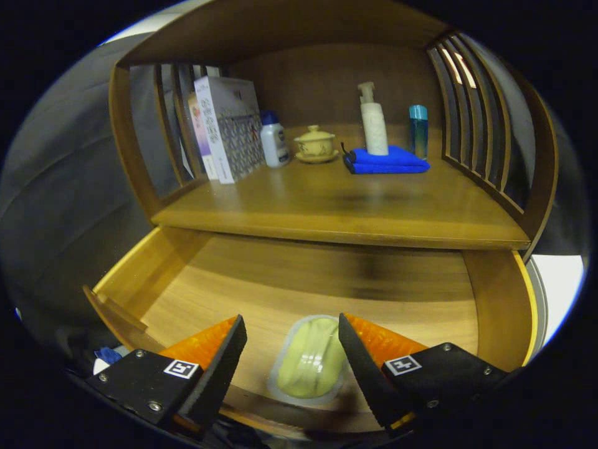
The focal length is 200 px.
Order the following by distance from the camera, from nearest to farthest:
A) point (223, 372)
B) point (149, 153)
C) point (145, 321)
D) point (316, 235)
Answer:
point (223, 372) → point (316, 235) → point (145, 321) → point (149, 153)

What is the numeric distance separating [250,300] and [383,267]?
200 mm

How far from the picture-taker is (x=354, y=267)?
11.37 inches

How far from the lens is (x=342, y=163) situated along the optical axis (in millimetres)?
379

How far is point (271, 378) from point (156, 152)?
429 mm

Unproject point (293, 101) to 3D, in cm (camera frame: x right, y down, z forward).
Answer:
(-0.8, -34.5, 41.2)

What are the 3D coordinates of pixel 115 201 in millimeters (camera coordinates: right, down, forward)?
(-761, -125, 587)

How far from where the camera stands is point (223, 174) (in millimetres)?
352

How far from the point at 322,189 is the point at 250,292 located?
0.651 feet

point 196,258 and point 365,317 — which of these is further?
point 196,258

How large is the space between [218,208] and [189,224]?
51mm

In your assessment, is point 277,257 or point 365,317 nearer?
point 365,317

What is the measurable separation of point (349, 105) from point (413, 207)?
342 millimetres

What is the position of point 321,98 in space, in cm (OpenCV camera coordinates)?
(5.6, -33.9, 39.2)

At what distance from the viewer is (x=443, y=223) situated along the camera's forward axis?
0.175 m

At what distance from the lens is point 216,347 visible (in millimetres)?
88

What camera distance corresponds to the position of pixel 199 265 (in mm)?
337

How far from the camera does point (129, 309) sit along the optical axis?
0.213m

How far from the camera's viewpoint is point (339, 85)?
356 mm

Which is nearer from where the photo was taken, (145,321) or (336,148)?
(145,321)

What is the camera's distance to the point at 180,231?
332 millimetres

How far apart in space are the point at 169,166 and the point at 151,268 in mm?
216

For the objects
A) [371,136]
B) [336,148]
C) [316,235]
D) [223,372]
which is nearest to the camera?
[223,372]
